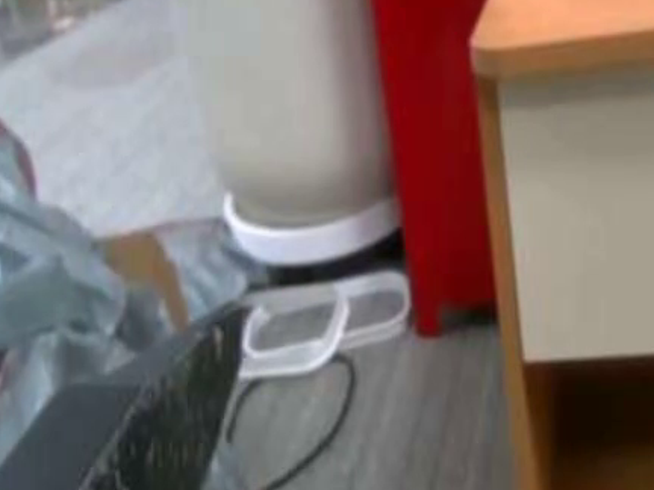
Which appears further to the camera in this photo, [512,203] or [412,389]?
[412,389]

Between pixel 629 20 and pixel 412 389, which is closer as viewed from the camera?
pixel 629 20

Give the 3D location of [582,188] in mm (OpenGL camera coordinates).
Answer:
(148, 26, -415)

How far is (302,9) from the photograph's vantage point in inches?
41.20

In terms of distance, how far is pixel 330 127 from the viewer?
3.639ft

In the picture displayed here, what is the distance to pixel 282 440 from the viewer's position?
96.6 centimetres

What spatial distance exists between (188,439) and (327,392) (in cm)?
91.4

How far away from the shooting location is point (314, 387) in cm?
103.5

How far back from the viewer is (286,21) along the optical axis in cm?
105.5

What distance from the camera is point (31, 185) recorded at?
888mm

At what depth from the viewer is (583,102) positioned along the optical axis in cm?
39.7

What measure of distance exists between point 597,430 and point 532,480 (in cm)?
24.2

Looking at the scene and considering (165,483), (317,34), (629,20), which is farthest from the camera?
(317,34)

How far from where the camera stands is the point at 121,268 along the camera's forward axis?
3.039 ft

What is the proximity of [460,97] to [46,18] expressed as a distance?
327.0 cm

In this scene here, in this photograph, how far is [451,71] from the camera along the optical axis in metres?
0.926

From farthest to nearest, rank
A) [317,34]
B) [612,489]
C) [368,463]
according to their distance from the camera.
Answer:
[317,34], [368,463], [612,489]

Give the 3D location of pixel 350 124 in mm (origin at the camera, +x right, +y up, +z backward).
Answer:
(39, 132, -1113)

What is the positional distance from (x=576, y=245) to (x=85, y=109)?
2.237 m

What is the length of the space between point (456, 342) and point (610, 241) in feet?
2.021

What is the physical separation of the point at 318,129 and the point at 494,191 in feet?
2.260

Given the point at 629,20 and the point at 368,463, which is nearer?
the point at 629,20

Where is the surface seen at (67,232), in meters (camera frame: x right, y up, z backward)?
(-0.259, 0.008, -0.828)
